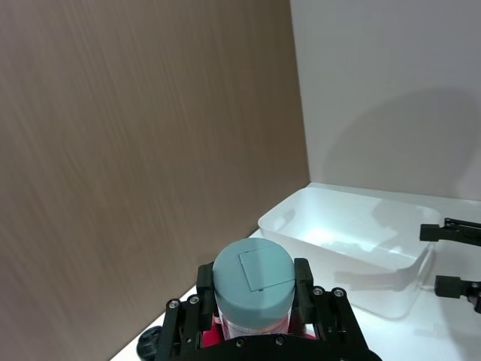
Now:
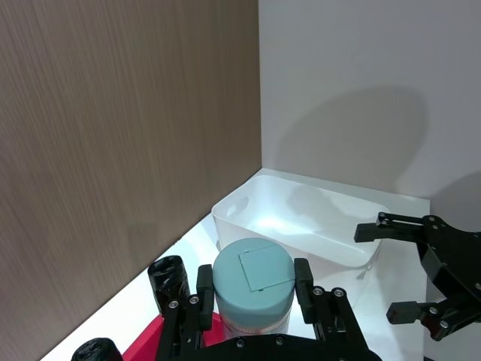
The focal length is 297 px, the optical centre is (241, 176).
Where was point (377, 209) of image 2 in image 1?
[428, 215]
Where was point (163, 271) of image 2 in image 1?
hidden
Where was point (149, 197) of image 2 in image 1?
[201, 211]
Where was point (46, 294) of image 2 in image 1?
[117, 295]
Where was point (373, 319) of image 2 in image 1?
[429, 329]
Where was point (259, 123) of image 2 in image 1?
[304, 139]
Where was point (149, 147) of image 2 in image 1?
[199, 166]
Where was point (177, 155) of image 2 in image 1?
[225, 172]
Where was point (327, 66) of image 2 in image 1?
[367, 77]
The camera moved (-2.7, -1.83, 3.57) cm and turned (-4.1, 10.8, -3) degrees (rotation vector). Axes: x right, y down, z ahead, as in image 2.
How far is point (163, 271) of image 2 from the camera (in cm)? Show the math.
Same point in image 1: hidden, so can't triangulate
Estimated depth ≈ 36.6 cm
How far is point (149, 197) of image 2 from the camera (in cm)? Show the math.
Same point in image 1: (201, 211)
Lens distortion: small
Without the rotation = (201, 211) rotated by (4.1, -10.8, 3) degrees = (141, 187)
Parallax in y = 187 − 197 = -10 px
Pixels from centre = 187 − 176 = 11 px
Depth = (focal length × move down − pixels from centre × move ahead) / parallax = (297 × (-1.83) − 11 × 3.57) / (-10) = (-543.51 − 39.27) / (-10) = -582.78 / (-10) = 58.3 cm
